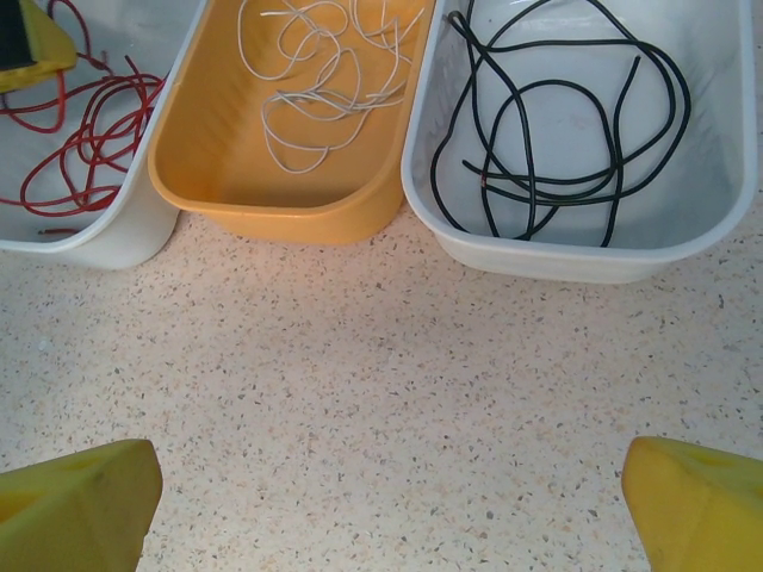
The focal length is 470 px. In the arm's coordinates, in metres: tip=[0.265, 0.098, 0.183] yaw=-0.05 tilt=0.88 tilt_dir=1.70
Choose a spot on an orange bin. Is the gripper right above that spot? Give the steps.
Orange bin: at (212, 167)
Spot straight below the gripper: (457, 477)
Offset right in the image ≈ -0.158 m
Offset up in the image ≈ 0.209 m
Image right, in the arm's axes = (cos(yaw), sin(yaw)) = (cos(-0.05), sin(-0.05)) = (0.999, -0.050)
Image up, in the arm's axes = (-sin(yaw), cos(yaw)) = (0.050, 0.999)
Move = offset right × image right + offset up × image up = -0.158 × (0.999, -0.050) + 0.209 × (0.050, 0.999) = (-0.147, 0.217) m
Target = tip + move = (0.265, 0.098) + (-0.147, 0.217) = (0.118, 0.315) m
Length of the move = √((-0.147)² + 0.217²) = 0.262 m
Lined up (within 0.02 m)? 0.262 ≥ 0.02, so no
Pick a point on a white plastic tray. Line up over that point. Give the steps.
White plastic tray: at (121, 237)
Spot straight below the gripper: (457, 477)
Offset right in the image ≈ -0.201 m
Offset up in the image ≈ 0.145 m
Image right, in the arm's axes = (cos(yaw), sin(yaw)) = (cos(-0.05), sin(-0.05)) = (0.999, -0.050)
Image up, in the arm's axes = (-sin(yaw), cos(yaw)) = (0.050, 0.999)
Move = offset right × image right + offset up × image up = -0.201 × (0.999, -0.050) + 0.145 × (0.050, 0.999) = (-0.194, 0.155) m
Target = tip + move = (0.265, 0.098) + (-0.194, 0.155) = (0.071, 0.253) m
Length of the move = √((-0.194)² + 0.155²) = 0.248 m
Lined up already (within 0.02 m)? 0.248 ≥ 0.02, so no
